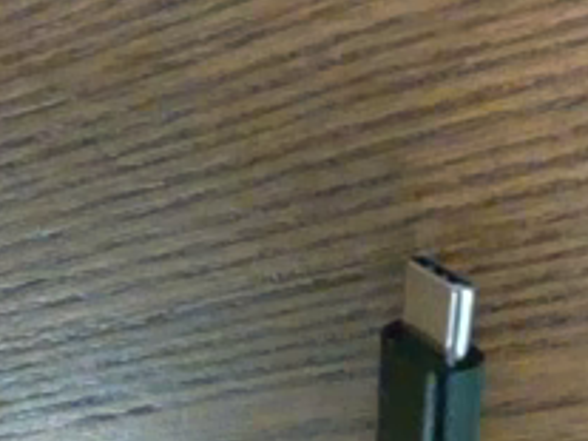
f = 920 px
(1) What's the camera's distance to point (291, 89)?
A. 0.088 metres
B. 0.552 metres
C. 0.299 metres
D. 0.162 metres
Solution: A
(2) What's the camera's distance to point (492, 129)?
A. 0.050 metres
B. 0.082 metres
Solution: B
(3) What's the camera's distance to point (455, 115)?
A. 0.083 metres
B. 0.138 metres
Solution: A
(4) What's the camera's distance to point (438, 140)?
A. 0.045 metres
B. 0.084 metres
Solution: B
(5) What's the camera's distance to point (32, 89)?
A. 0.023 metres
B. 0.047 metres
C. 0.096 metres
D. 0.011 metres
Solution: C
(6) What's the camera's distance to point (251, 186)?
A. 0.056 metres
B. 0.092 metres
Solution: B
